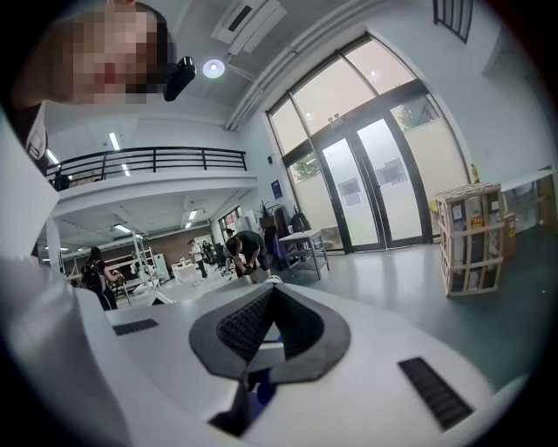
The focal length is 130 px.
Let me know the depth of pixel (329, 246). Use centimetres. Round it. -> 289 cm.
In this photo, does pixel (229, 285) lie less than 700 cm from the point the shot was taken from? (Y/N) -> Y.
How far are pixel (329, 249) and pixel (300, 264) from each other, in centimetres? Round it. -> 91 cm.
